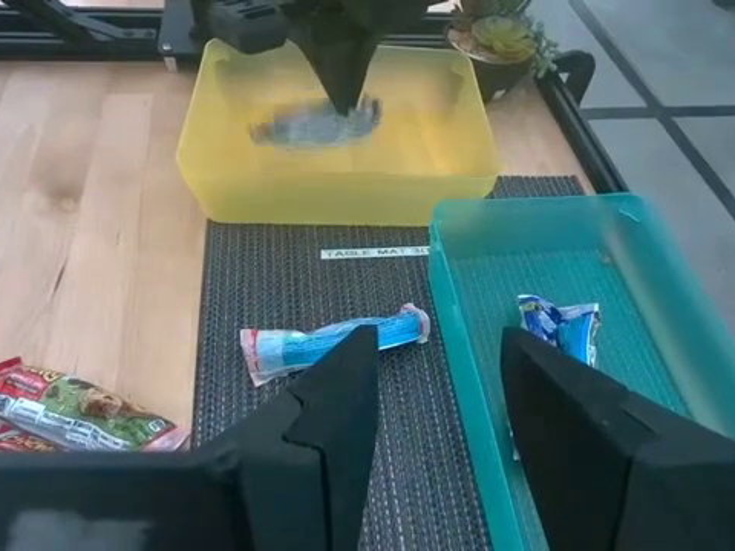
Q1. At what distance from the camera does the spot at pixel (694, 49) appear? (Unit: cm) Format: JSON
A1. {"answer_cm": 247.4}

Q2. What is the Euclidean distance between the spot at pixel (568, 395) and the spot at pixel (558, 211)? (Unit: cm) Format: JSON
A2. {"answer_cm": 35.4}

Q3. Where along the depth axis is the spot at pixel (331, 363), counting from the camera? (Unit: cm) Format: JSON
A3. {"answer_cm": 8.5}

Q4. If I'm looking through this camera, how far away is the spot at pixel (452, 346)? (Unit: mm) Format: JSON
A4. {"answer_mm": 352}

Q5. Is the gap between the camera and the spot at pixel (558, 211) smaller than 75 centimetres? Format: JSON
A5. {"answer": true}

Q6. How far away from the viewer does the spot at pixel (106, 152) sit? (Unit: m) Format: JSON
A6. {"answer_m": 0.470}

